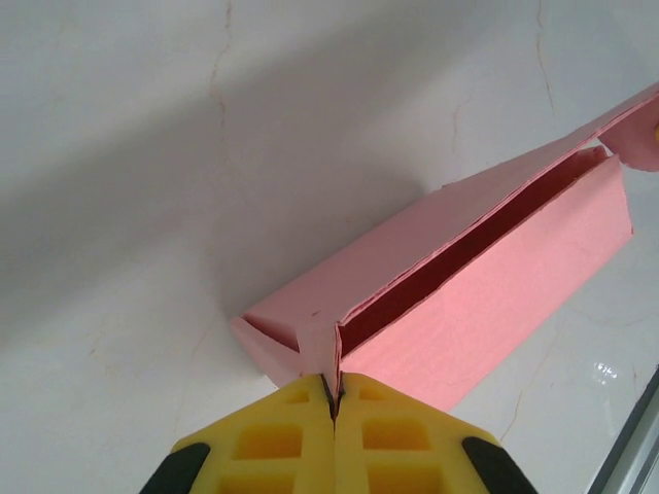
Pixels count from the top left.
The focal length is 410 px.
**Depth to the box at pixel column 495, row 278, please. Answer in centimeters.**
13 cm

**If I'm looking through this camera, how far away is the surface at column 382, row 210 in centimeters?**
26 cm

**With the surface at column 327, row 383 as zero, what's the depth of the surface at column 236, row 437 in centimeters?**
-2 cm

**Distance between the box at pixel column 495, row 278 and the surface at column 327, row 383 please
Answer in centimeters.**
8 cm

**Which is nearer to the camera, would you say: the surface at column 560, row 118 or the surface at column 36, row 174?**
the surface at column 36, row 174

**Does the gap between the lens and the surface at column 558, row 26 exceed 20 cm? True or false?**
true

